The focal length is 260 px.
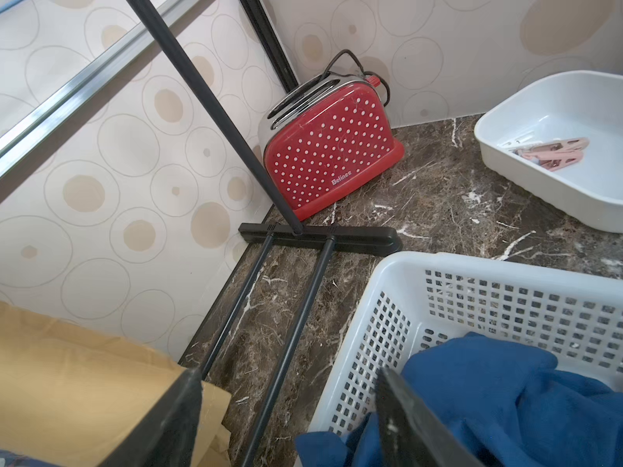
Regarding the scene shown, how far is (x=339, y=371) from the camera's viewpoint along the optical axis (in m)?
0.278

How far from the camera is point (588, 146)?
16.24 inches

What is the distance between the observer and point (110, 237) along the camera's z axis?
17.61 inches

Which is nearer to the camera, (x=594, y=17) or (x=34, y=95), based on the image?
(x=34, y=95)

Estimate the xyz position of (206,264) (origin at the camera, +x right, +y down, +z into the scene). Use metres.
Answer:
(-0.254, 0.071, 0.608)

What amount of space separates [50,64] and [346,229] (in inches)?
20.73

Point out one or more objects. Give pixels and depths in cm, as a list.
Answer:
- silver aluminium rail (39, 118): 33.8 cm

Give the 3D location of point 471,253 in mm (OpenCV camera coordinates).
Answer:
(228, 28, 400)

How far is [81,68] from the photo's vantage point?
1.282 ft

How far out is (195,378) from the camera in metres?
0.085

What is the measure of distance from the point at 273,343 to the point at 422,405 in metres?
0.417

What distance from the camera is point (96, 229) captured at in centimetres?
42.8

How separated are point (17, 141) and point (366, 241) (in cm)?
53.4

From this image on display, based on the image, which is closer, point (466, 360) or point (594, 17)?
point (466, 360)

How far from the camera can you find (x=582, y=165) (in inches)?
15.78

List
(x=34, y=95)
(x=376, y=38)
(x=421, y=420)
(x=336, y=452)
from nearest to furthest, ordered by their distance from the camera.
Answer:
1. (x=421, y=420)
2. (x=336, y=452)
3. (x=34, y=95)
4. (x=376, y=38)

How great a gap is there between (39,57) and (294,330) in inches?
21.40

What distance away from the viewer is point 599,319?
0.242m
